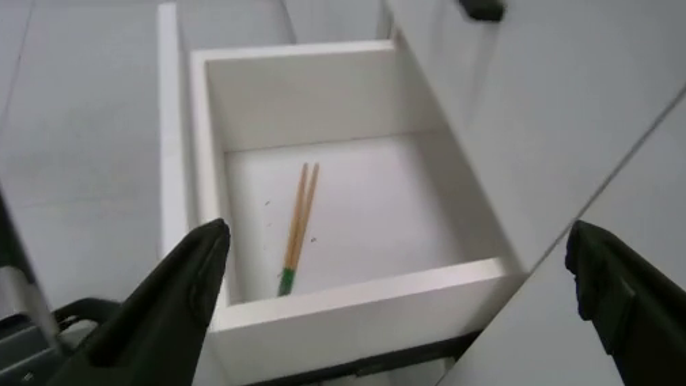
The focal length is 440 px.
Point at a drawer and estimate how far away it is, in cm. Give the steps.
Pixel: (283, 89)
Edges: (291, 47), (363, 356)
Apparent size = √((363 - 291)² + (356 - 47)²) = 317 px
Physical size ≈ 33.4 cm
Depth = focal length × physical size / apparent size = 440 × 33.4 / 317 = 46.4 cm
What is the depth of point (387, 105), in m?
0.553
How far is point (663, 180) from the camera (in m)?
0.183
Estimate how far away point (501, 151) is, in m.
0.302
